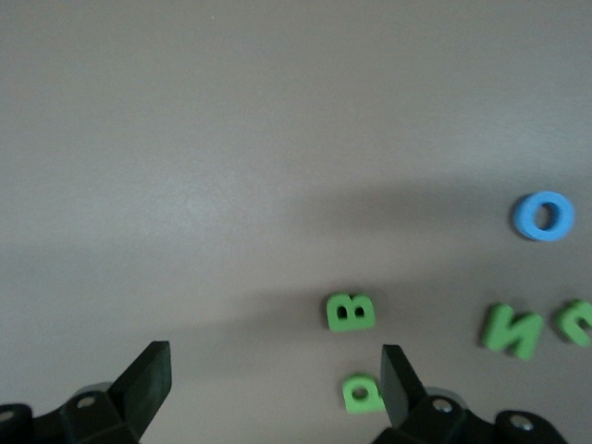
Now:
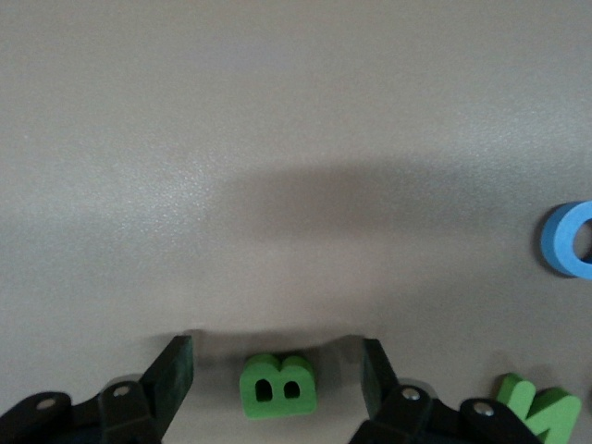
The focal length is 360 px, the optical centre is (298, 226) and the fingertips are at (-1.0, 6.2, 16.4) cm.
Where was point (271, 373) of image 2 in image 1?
[346, 301]
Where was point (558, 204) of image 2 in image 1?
[524, 194]
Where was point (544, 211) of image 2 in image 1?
[515, 198]
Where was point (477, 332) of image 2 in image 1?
[475, 276]
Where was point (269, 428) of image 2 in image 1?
[344, 339]
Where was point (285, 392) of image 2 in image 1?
[355, 314]
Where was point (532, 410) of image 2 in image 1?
[512, 324]
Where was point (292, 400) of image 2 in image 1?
[360, 319]
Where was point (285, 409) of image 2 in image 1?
[355, 325]
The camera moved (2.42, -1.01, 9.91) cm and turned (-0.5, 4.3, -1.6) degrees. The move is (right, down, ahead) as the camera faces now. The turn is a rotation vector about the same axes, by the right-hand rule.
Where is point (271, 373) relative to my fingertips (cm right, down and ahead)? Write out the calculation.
Same point in image 1: (346, 301)
Lens distortion: small
Corrected for the turn = (346, 301) rotated by (0.5, -4.3, 1.6) degrees = (317, 298)
Disparity in y = 298 - 373 = -75 px
Pixels from centre = 298 - 226 = 72 px
Depth = (focal length · move down - pixels from centre · move ahead) / disparity = (360 · (-1.01) - 72 · 9.91) / (-75) = (-363.6 - 713.52) / (-75) = -1077.12 / (-75) = 14.4 cm
Right of the camera = (x - centre x) · depth / focal length = (271 - 298) · 14.4 / 360 = -1.1 cm
Down from the camera = (y - centre y) · depth / focal length = (373 - 226) · 14.4 / 360 = 5.9 cm
Offset = (right, down, depth) - fingertips = (-1.1, 5.9, 14.4) - (-1.0, 6.2, 16.4) = (-0.1, -0.3, -2.0) cm
Between the fingers? yes
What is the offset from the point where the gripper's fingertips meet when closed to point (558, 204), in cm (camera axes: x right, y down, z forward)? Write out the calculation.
Same point in image 1: (524, 194)
Lens distortion: small
Corrected for the turn = (524, 194) rotated by (0.5, -4.3, 1.6) degrees = (489, 198)
Disparity in x = 489 - 558 = -69 px
Pixels from centre = 489 - 298 = 191 px
Depth = (focal length · move right - pixels from centre · move ahead) / disparity = (360 · 2.42 - 191 · 9.91) / (-69) = (871.2 - 1892.81) / (-69) = -1021.61 / (-69) = 14.8 cm
Right of the camera = (x - centre x) · depth / focal length = (558 - 298) · 14.8 / 360 = 10.7 cm
Down from the camera = (y - centre y) · depth / focal length = (204 - 226) · 14.8 / 360 = -0.9 cm
Offset = (right, down, depth) - fingertips = (10.7, -0.9, 14.8) - (-1.0, 6.2, 16.4) = (11.7, -7.1, -1.6) cm
Between the fingers? no
